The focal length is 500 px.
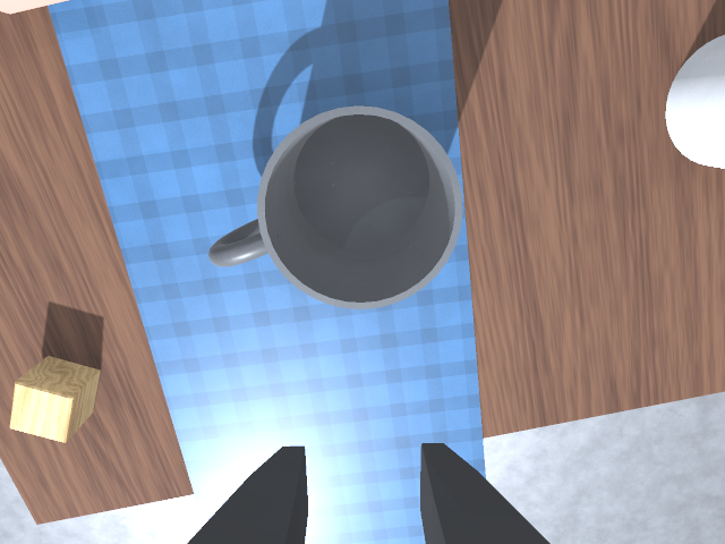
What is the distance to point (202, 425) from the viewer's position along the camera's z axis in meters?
0.33

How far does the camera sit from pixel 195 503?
4.924 feet

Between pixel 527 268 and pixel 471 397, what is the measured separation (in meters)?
0.09

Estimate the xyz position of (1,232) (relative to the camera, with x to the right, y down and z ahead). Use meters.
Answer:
(-0.211, -0.023, 0.292)

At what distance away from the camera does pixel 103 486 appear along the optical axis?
1.143 ft

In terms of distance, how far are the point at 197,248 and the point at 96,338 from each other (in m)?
0.09

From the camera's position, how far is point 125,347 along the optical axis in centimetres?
31.5

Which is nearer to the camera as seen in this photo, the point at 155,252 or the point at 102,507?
the point at 155,252

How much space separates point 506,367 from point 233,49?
244 millimetres

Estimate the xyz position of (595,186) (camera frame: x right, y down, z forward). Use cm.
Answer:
(13.1, -4.8, 28.2)

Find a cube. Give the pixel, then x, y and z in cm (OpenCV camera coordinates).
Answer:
[53, 399], at (-17.8, 7.3, 28.9)

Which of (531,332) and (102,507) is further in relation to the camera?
(102,507)

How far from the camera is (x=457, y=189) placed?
0.20 m

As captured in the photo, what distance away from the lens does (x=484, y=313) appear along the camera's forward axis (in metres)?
0.31

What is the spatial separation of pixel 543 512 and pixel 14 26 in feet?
5.48

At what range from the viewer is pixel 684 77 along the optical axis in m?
0.26

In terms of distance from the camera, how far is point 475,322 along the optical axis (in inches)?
12.13

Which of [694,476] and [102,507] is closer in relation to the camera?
[102,507]

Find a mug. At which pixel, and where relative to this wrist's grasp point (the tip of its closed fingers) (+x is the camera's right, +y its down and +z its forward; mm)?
(354,209), offset (-5, -80, 172)
